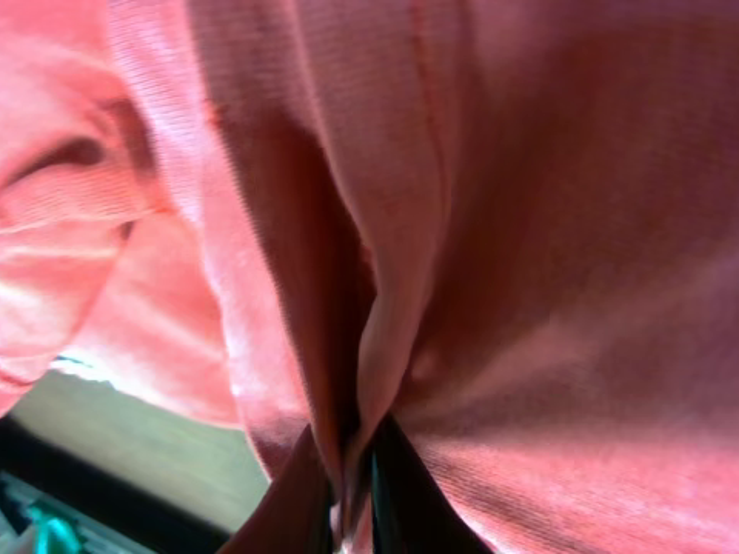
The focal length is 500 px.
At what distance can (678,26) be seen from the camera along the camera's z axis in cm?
6.7

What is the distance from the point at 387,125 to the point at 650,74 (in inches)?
1.48

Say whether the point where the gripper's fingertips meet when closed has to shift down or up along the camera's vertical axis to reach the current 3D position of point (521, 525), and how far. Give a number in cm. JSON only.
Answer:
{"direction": "down", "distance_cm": 2.6}

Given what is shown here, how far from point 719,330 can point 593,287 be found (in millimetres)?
22

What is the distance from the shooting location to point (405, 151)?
3.25 inches

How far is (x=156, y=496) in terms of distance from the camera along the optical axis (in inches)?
8.94

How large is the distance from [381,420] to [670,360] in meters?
0.053

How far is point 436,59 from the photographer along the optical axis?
76mm

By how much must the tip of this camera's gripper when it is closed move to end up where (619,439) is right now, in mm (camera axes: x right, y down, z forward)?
(54, -2, 7)

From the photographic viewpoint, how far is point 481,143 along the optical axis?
84mm

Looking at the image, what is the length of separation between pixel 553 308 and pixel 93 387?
0.177 meters

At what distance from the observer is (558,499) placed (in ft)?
0.380

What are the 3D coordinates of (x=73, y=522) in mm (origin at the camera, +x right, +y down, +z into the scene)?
(-143, 118, 233)

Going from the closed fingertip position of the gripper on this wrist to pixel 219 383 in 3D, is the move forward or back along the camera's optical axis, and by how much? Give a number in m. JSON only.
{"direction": "forward", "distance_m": 0.045}

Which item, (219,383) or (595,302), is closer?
(595,302)

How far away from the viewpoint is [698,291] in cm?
8.4

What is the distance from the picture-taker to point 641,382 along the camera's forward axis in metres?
0.095

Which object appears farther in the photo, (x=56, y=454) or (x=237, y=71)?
(x=56, y=454)

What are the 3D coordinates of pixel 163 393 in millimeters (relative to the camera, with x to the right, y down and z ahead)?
(-62, 35, 147)

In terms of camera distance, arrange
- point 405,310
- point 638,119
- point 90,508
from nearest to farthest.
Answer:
point 638,119 < point 405,310 < point 90,508

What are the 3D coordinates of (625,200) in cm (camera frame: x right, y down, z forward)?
(4.0, -1.2, 7.9)

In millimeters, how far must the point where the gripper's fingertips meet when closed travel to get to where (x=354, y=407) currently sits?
10

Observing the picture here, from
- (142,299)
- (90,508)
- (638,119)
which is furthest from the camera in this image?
(90,508)

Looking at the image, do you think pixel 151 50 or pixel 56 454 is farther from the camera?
pixel 56 454

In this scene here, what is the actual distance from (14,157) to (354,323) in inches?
3.62

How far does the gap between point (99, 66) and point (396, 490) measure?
0.315 ft

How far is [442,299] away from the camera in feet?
0.324
